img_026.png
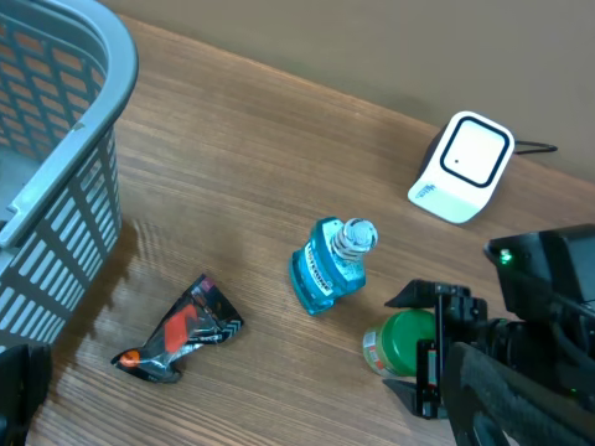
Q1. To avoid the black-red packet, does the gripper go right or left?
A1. Right.

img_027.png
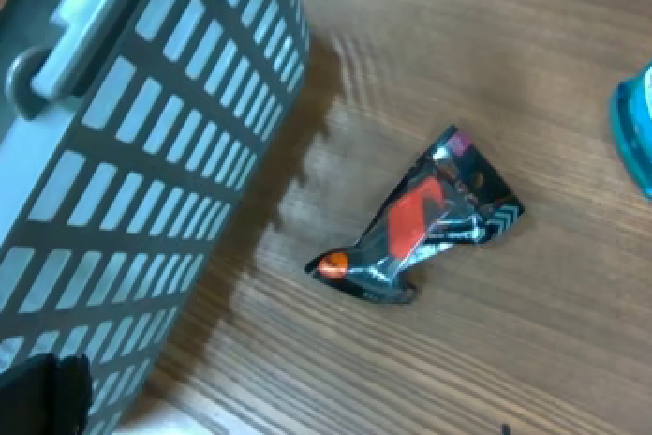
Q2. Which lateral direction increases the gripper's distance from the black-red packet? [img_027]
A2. Left.

